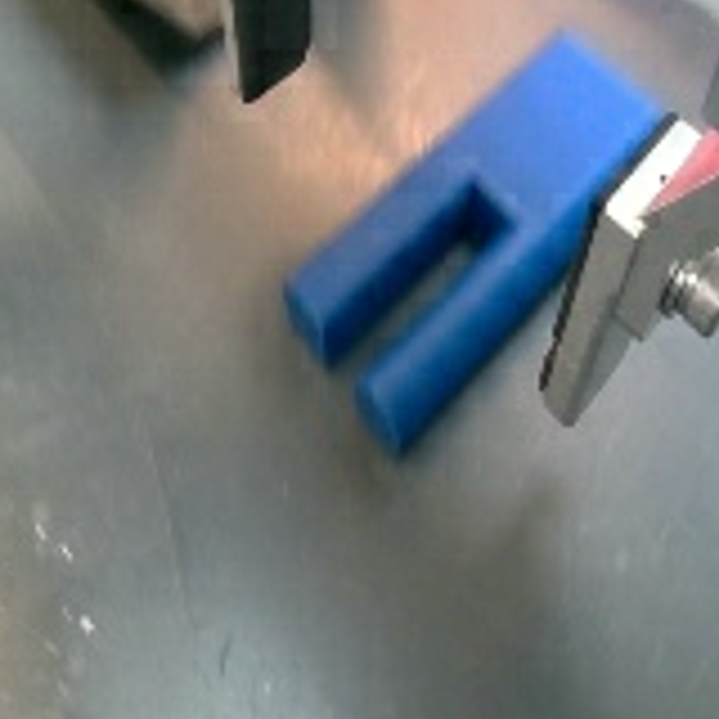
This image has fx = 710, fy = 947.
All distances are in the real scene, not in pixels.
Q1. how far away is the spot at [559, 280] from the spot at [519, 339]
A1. 1.7 cm

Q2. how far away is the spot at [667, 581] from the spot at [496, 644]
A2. 3.8 cm

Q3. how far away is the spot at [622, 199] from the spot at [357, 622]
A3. 8.2 cm

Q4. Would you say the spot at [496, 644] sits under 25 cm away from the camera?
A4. yes

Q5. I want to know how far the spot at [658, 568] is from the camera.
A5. 14.9 cm

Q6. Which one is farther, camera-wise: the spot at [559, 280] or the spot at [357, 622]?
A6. the spot at [559, 280]

